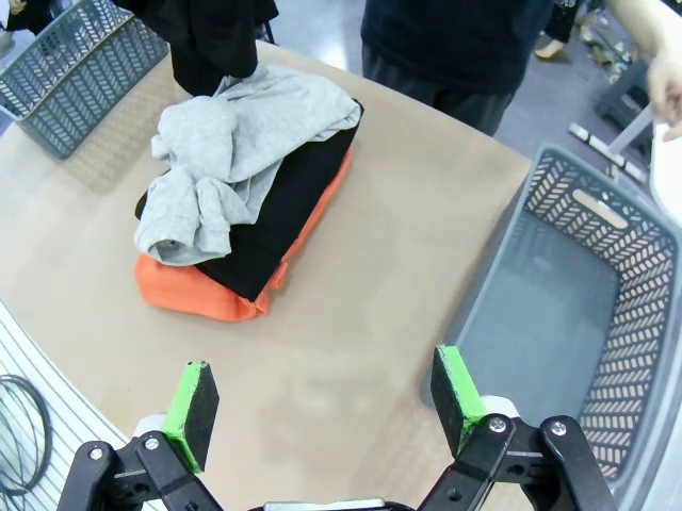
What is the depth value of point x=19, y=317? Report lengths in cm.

41.7 centimetres

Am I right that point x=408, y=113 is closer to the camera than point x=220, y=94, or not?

no

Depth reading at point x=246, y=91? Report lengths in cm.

40.2 centimetres

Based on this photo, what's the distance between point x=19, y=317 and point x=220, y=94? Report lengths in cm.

42.4 centimetres

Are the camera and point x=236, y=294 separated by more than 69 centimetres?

no

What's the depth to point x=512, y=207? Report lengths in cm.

38.9 centimetres

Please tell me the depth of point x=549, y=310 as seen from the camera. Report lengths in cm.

42.8 centimetres

